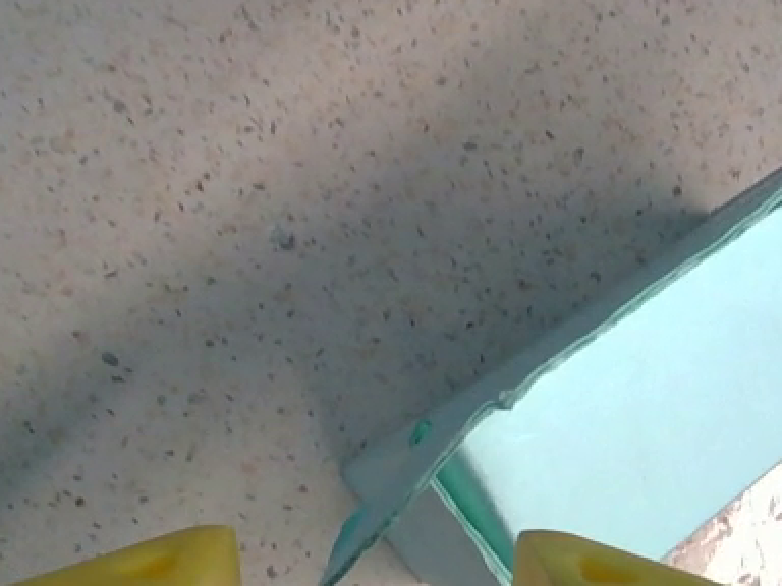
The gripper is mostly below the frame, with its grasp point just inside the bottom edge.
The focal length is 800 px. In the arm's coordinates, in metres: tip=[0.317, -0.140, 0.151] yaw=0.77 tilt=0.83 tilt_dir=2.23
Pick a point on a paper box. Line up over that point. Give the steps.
Paper box: pixel (734, 363)
Going straight down, the gripper lands at: (320, 570)
Error right in the picture ≈ 0.070 m
Error up in the picture ≈ 0.036 m
Picture right, in the arm's axes = (cos(yaw), sin(yaw)) = (cos(0.77), sin(0.77)) = (0.718, 0.696)
Picture up, in the arm's axes = (-sin(yaw), cos(yaw)) = (-0.696, 0.718)
Move = error right × picture right + error up × picture up = 0.070 × (0.718, 0.696) + 0.036 × (-0.696, 0.718) = (0.025, 0.075) m
Target = tip + move = (0.317, -0.140) + (0.025, 0.075) = (0.342, -0.065) m
Length of the move = √(0.025² + 0.075²) = 0.079 m
Already lined up (within 0.02 m)? 0.079 ≥ 0.02, so no
